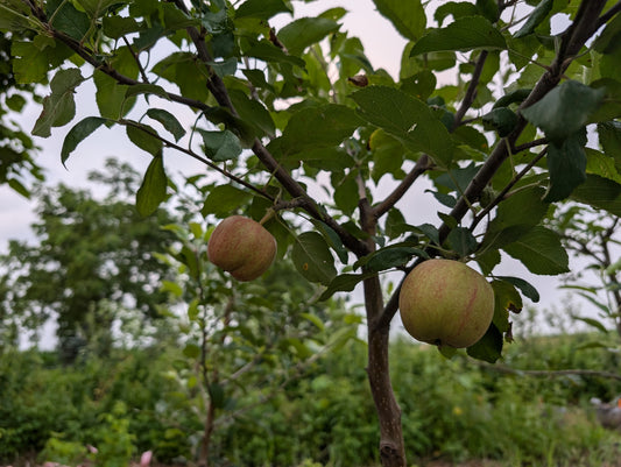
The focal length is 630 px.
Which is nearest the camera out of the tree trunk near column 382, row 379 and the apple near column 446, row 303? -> the apple
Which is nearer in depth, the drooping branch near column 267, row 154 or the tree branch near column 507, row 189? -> the tree branch
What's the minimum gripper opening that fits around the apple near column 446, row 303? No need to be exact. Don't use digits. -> seven centimetres
